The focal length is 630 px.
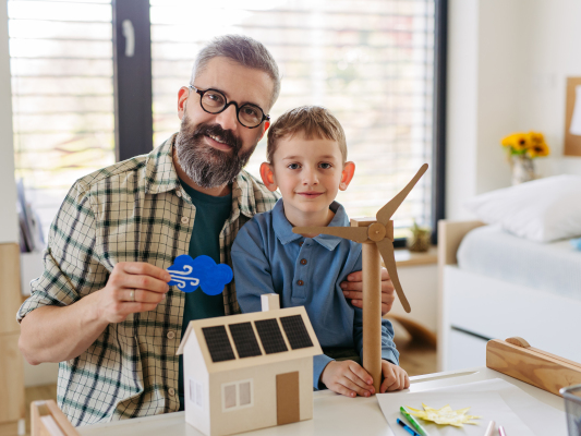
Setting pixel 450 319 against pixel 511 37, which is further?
pixel 511 37

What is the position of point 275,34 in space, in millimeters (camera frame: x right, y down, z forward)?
(-76, -907, 3130)

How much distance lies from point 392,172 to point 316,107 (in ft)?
7.34

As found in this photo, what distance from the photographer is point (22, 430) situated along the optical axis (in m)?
2.38

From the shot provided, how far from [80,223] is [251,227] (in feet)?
1.14

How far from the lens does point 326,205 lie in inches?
51.1

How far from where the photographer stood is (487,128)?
11.0 ft

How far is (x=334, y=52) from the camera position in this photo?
3273 millimetres

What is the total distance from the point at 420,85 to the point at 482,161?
0.55 m

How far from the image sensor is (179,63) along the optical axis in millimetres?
2941

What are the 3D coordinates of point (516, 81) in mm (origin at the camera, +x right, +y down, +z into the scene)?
(1186, -719, 3362)

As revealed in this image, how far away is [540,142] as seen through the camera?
3.08 meters

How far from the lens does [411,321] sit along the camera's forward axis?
3.38m

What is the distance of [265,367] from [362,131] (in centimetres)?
262

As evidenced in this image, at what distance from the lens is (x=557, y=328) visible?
2245mm

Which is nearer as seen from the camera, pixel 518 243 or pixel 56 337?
pixel 56 337

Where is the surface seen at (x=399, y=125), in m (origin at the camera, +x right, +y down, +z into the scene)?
(0.60, -0.51, 3.50)

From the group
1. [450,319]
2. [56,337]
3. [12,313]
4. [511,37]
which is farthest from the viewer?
[511,37]

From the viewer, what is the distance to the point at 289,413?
94cm

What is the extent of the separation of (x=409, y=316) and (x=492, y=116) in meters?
1.14

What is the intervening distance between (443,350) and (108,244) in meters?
1.97

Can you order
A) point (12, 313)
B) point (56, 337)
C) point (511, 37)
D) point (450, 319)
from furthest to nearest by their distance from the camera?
point (511, 37), point (450, 319), point (12, 313), point (56, 337)
